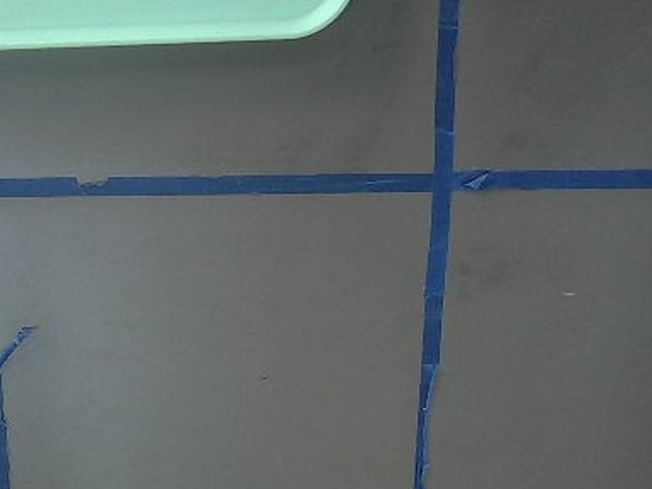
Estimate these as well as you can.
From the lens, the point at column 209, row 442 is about 0.436 meters away.
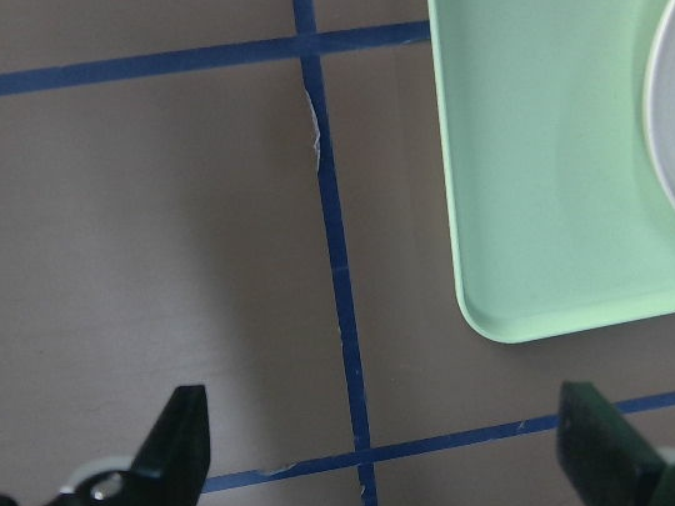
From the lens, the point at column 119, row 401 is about 0.329 meters away.
